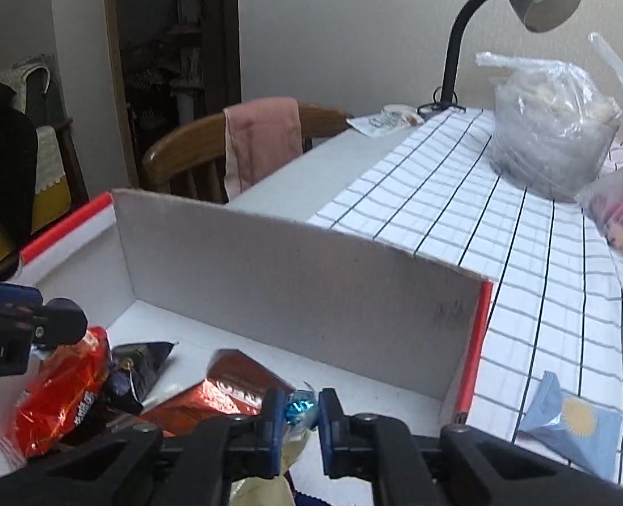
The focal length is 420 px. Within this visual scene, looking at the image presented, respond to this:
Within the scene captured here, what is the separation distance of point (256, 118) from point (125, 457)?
0.772m

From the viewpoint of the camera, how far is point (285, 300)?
0.287 meters

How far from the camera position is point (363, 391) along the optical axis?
0.924 feet

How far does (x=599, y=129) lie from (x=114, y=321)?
668 mm

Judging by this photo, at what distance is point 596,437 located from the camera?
22.9cm

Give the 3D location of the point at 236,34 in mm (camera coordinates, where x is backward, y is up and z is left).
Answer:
(-2465, 1437, 475)

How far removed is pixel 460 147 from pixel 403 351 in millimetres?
548

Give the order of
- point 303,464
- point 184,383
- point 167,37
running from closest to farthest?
point 303,464, point 184,383, point 167,37

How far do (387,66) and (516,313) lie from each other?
810mm

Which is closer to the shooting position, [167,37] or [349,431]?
[349,431]

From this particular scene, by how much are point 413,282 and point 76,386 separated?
0.205m

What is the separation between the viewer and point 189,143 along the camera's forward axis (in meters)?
0.708

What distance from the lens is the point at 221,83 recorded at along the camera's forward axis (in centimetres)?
256.4

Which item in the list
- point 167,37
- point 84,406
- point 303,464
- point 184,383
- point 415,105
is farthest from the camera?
point 167,37

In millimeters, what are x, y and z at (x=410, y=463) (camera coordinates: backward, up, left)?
(-70, -39, -19)

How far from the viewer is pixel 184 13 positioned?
2762 mm

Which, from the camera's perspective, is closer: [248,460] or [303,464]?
[248,460]

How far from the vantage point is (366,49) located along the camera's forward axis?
97.7cm

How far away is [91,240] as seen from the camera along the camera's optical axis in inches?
11.45

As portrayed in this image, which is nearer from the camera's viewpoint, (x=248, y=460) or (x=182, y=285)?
(x=248, y=460)

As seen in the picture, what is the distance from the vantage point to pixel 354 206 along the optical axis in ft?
1.657

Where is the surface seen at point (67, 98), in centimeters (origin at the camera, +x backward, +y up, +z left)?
(-160.2, 73.4, 109.1)

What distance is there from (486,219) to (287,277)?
332mm
